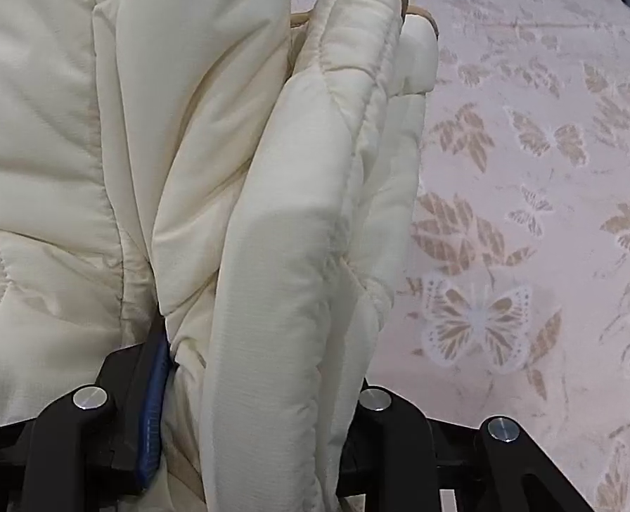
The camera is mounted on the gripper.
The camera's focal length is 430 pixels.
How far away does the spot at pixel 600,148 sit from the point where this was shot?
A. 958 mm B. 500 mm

B.

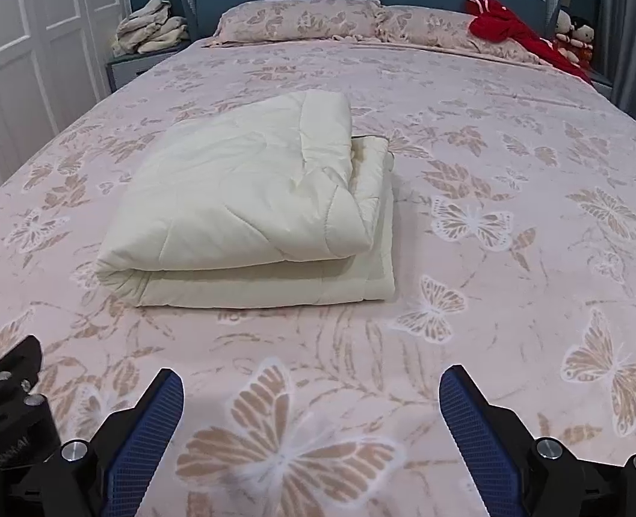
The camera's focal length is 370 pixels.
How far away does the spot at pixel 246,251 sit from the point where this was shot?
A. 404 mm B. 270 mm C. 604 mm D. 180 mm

B.

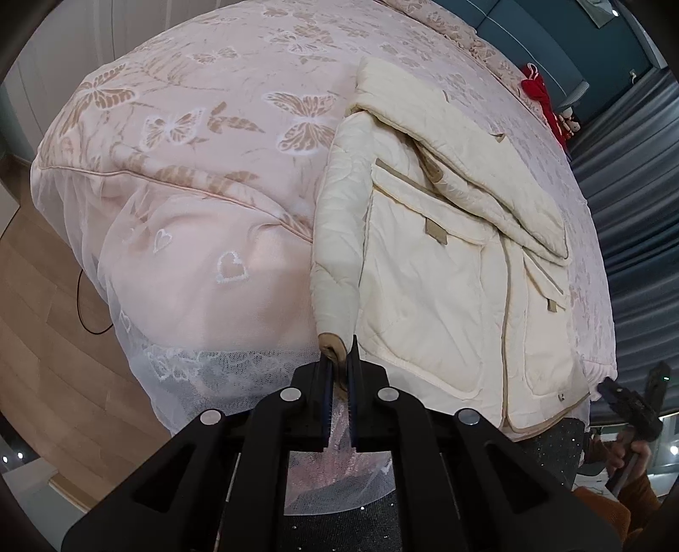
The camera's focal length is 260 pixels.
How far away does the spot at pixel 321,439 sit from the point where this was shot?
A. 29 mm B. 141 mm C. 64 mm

C.

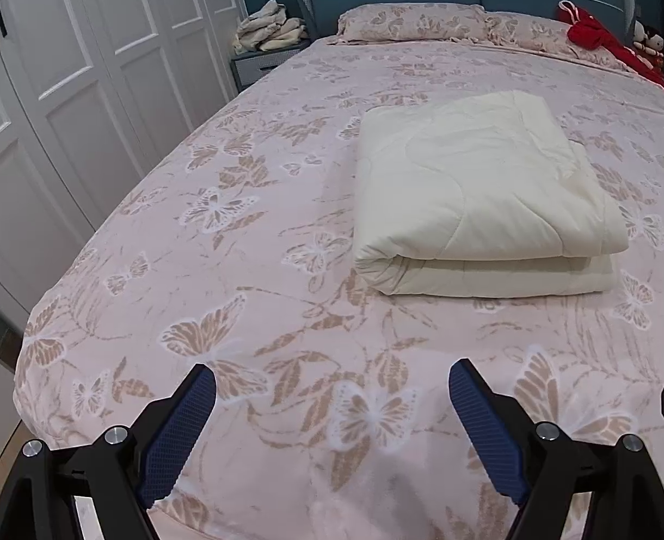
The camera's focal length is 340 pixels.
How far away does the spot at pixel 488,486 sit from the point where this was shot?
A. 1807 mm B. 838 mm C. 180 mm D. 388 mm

C.

